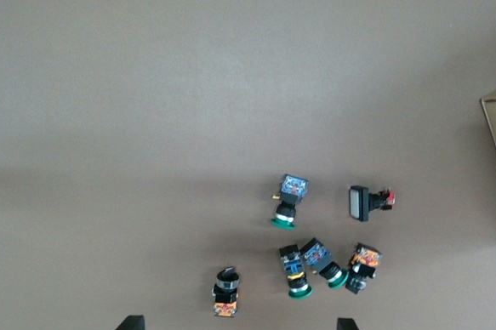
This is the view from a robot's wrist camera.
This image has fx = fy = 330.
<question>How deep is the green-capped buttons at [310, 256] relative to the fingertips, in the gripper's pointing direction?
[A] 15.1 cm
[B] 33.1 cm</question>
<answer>[B] 33.1 cm</answer>
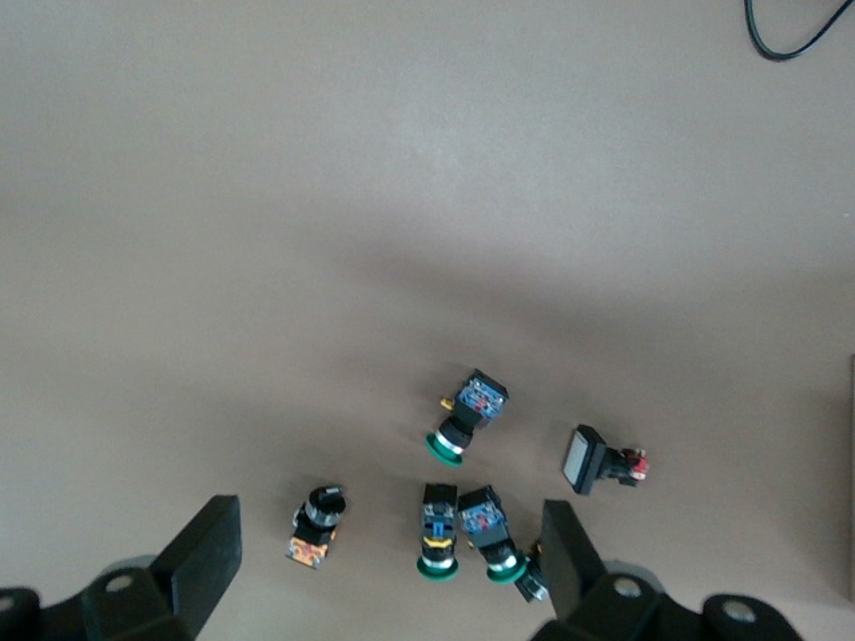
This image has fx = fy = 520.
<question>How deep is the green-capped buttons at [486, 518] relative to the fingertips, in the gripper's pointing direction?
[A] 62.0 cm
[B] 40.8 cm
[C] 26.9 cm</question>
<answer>[C] 26.9 cm</answer>
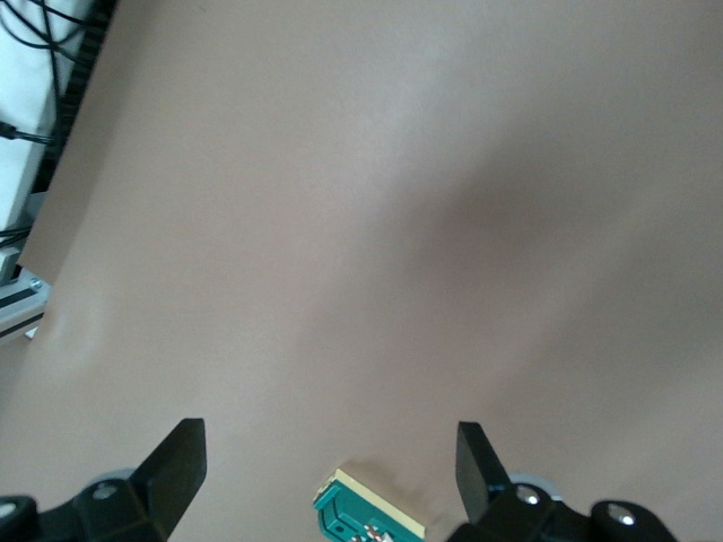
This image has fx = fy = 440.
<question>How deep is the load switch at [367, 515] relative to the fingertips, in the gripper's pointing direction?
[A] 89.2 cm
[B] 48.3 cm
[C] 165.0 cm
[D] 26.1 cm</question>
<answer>[D] 26.1 cm</answer>
